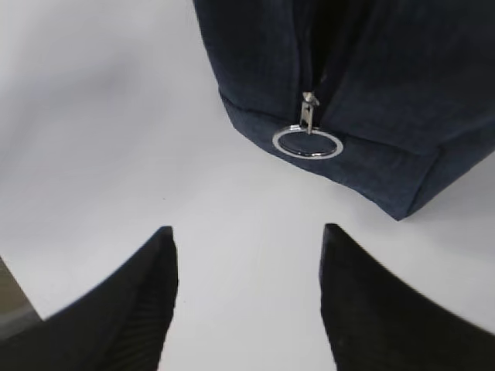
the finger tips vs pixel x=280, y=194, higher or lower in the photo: lower
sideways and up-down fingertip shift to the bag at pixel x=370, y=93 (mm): right by 41, up by 45
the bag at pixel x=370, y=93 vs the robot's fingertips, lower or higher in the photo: higher
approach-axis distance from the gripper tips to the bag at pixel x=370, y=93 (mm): 21
